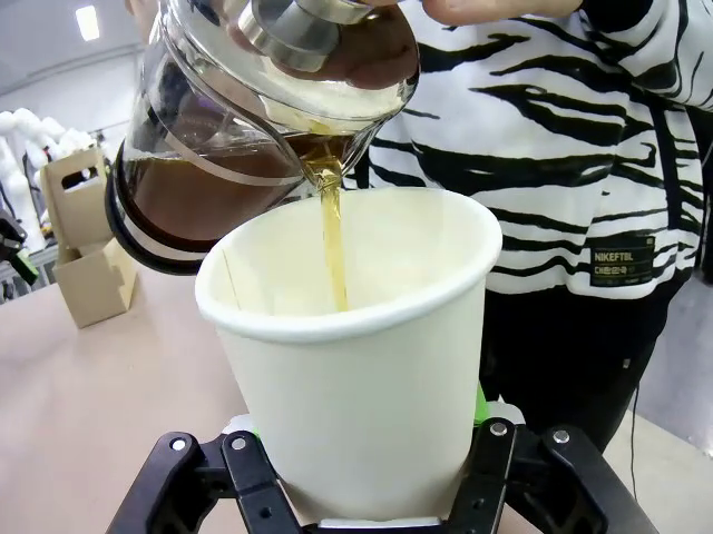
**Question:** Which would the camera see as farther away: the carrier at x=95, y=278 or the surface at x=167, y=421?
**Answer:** The carrier at x=95, y=278

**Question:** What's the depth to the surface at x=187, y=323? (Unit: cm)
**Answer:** ~44.1cm

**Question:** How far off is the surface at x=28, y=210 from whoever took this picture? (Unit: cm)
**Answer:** ~149.9cm

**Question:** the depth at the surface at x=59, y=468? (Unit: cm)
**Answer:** ~23.5cm

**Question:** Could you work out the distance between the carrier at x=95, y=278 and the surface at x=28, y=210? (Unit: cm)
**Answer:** ~167.5cm

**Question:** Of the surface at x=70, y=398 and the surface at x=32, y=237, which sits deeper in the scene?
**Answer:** The surface at x=32, y=237

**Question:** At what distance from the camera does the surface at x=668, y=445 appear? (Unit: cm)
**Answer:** ~97.3cm

